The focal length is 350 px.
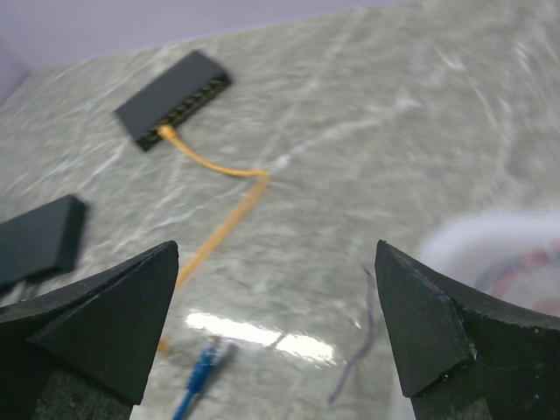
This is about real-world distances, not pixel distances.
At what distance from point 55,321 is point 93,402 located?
0.029m

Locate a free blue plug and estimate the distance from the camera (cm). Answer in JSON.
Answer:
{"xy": [202, 367], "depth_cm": 25.9}

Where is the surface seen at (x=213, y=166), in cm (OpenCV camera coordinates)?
(-8.3, -4.8, 39.3)

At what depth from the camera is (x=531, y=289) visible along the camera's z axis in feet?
0.493

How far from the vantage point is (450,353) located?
0.260ft

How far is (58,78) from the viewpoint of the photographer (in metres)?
0.719

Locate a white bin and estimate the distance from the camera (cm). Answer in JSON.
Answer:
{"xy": [490, 235], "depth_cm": 15.4}

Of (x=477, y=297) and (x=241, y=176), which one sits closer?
(x=477, y=297)

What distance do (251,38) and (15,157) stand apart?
1.495 ft

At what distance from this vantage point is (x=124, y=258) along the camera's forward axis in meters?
0.370

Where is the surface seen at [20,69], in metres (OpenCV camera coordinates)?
(-0.641, -0.335, 0.821)

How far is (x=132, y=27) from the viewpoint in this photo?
0.621 meters

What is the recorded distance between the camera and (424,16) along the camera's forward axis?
41.9 centimetres

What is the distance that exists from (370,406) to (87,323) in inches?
7.93

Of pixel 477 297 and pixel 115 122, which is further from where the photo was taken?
pixel 115 122

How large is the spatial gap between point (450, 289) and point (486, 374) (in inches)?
1.16

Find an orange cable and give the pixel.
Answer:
[218,231]

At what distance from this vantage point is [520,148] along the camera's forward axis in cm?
28.4

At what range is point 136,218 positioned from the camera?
0.398 metres

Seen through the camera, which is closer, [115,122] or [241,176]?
[241,176]
